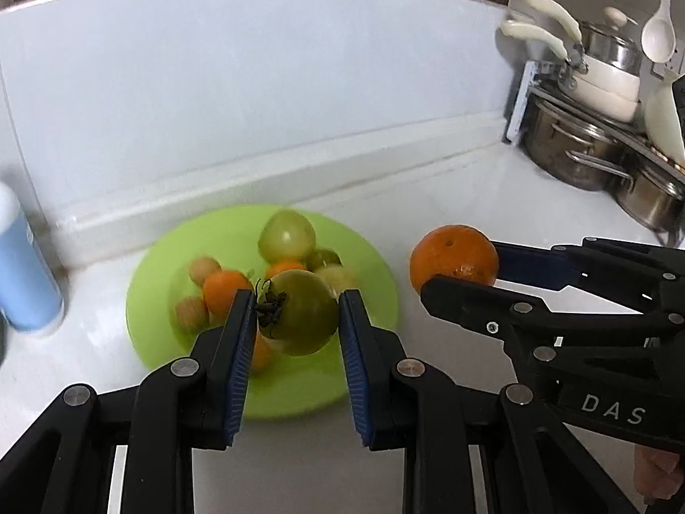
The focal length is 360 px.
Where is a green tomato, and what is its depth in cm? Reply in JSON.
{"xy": [299, 316], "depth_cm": 11.0}
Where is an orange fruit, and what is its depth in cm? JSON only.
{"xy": [454, 249], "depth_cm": 14.6}
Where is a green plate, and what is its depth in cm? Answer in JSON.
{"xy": [293, 386], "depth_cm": 22.3}
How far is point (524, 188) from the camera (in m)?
0.473
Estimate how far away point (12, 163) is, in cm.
24.1
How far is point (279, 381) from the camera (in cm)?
22.7
